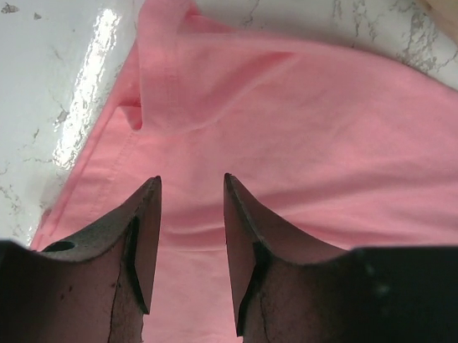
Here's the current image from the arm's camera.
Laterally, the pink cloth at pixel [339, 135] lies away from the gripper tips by 10 cm to the right.
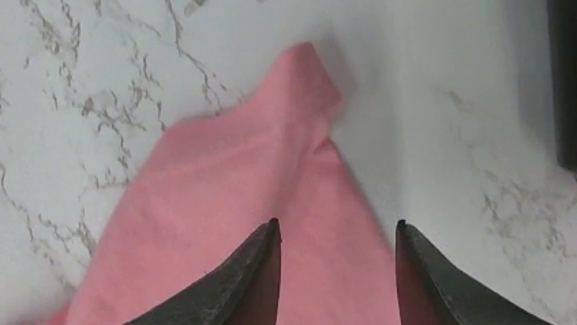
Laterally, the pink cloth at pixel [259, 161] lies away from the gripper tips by 3 cm to the left.
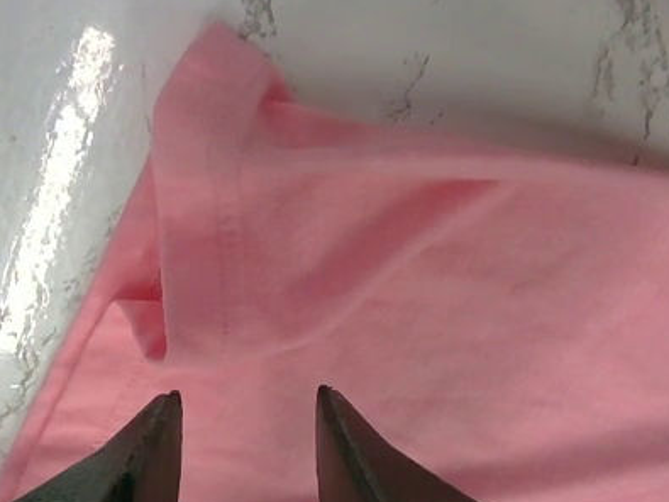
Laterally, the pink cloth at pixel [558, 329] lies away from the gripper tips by 10 cm to the right.
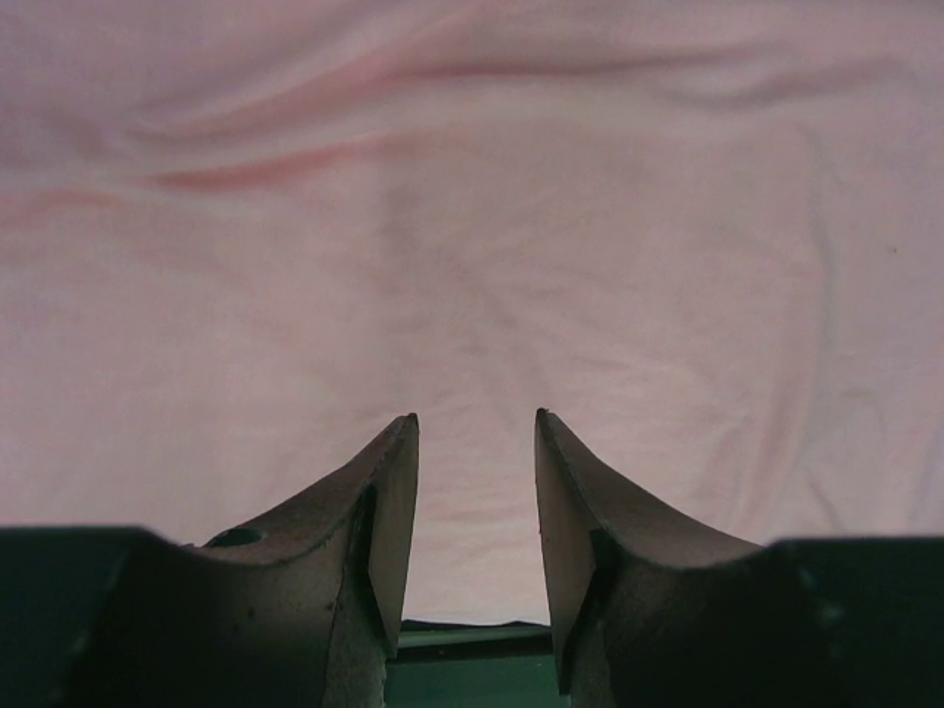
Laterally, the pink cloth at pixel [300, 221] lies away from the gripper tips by 6 cm to the left.
